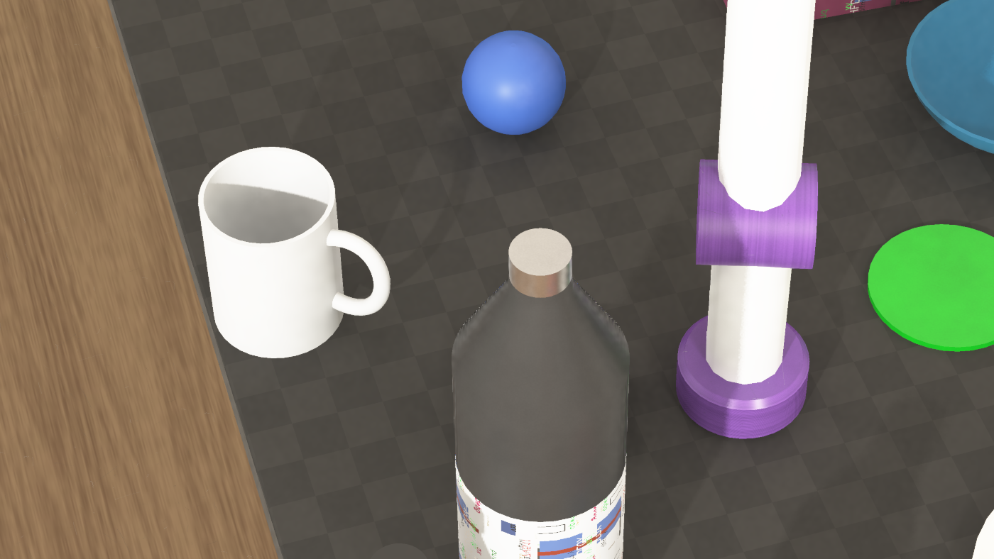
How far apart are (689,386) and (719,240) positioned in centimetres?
13.5

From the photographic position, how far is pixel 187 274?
2.921m

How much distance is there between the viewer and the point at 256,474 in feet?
5.276

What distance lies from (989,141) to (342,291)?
41.4 cm

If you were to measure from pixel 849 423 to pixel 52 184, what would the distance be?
1.563 meters

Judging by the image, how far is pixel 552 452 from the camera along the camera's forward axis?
1.344 m

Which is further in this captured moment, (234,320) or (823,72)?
(823,72)

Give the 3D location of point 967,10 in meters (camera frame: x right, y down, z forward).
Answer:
(0.308, -0.176, 1.805)

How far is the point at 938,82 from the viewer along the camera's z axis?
178.9cm

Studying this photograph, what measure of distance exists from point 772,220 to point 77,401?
1.449m

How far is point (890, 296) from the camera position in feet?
5.511

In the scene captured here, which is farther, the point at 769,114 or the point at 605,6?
the point at 605,6

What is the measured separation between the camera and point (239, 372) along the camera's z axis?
5.423ft

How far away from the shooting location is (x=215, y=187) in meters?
1.630

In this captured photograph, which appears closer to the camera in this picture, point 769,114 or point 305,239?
point 769,114

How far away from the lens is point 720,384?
1597 millimetres

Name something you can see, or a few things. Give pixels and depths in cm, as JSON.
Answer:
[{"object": "bottle", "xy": [540, 415], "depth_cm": 132.6}]

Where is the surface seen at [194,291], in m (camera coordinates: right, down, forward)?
(-0.320, 0.012, 2.906)
